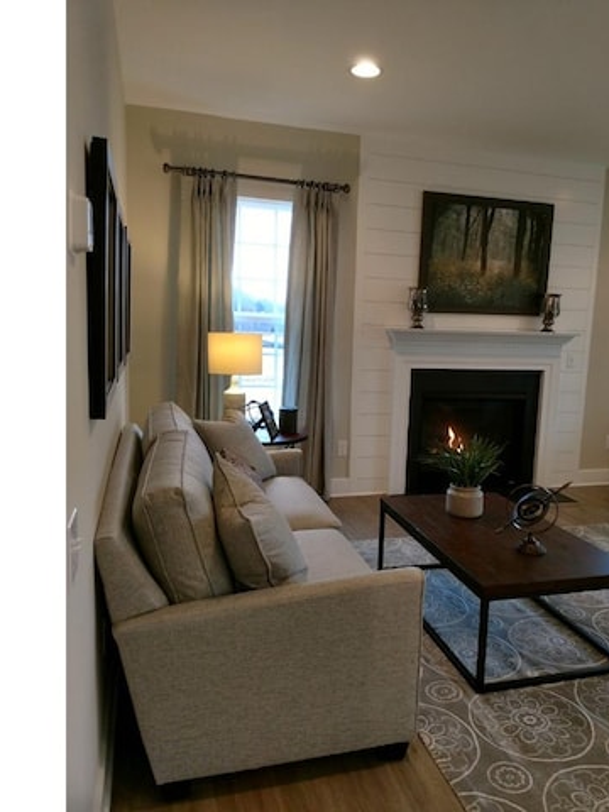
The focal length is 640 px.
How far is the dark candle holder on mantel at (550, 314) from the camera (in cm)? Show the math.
Opposite edges: (553, 292), (549, 332)
True size ≈ 32.4 cm
Apparent size = sqrt((553 - 549)^2 + (332 - 292)^2) = 40 px
Distance from the camera = focal length * true size / apparent size = 640 * 32.4 / 40 = 518.4 cm
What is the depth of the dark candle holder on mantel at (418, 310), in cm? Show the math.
Opposite edges: (418, 286), (418, 329)
True size ≈ 31.9 cm
Apparent size = 329 - 286 = 43 px
Distance from the camera = focal length * true size / apparent size = 640 * 31.9 / 43 = 474.8 cm
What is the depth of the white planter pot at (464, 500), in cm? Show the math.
Opposite edges: (445, 502), (484, 502)
True size ≈ 19.3 cm
Apparent size = 484 - 445 = 39 px
Distance from the camera = focal length * true size / apparent size = 640 * 19.3 / 39 = 316.7 cm
